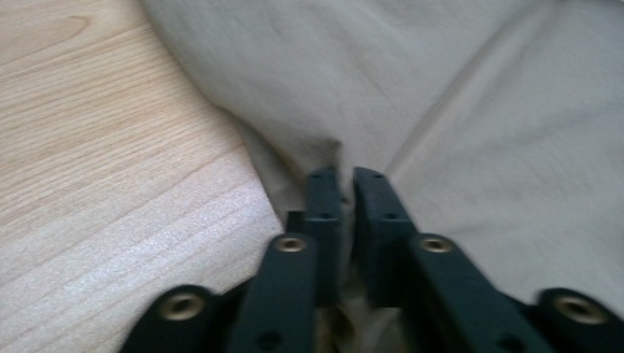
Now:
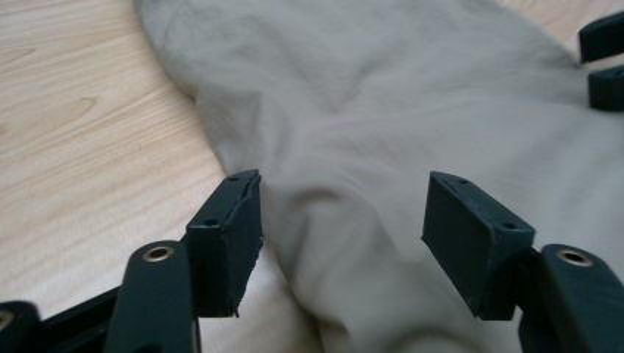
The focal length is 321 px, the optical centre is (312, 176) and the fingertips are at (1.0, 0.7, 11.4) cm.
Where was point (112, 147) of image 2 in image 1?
[114, 77]
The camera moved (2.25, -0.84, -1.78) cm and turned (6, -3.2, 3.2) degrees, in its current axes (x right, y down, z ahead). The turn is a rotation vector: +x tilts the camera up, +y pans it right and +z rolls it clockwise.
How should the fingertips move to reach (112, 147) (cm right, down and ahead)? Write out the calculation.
In image 1: (114, 77)
Lens distortion: small
Corrected for the turn = (114, 77) rotated by (-6, 3.2, -3.2) degrees = (138, 125)
Shift in x = 138 - 112 = 26 px
Pixels from centre = 138 - 312 = -174 px
Depth = (focal length * move right - pixels from centre * move ahead) / shift = (321 * 2.25 - (-174) * (-1.78)) / 26 = (722.25 - 309.72) / 26 = 412.53 / 26 = 15.9 cm
Right of the camera = (x - centre x) * depth / focal length = (112 - 312) * 15.9 / 321 = -9.9 cm
Down from the camera = (y - centre y) * depth / focal length = (147 - 176) * 15.9 / 321 = -1.4 cm
From the fingertips = (right, down, depth) - fingertips = (-9.9, -1.4, 15.9) - (1.0, 0.7, 11.4) = (-10.9, -2.1, 4.5) cm
Would the fingertips close on that exact spot? no
